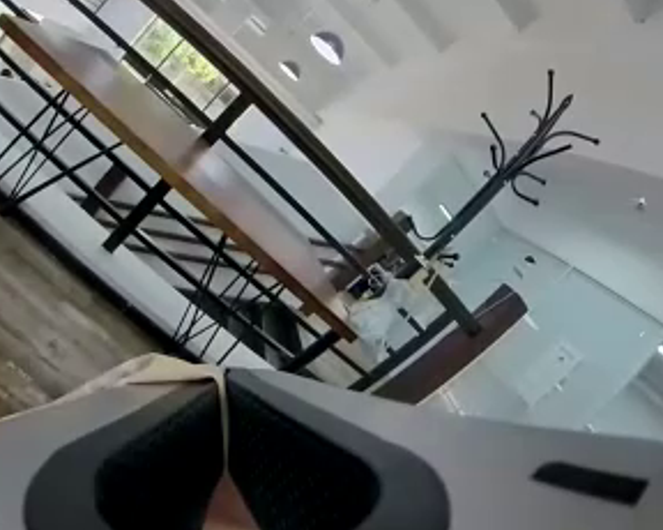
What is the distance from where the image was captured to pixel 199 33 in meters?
0.705

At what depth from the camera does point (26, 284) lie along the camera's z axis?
0.884m

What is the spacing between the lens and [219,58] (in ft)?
2.448

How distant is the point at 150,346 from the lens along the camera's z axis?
1.273m
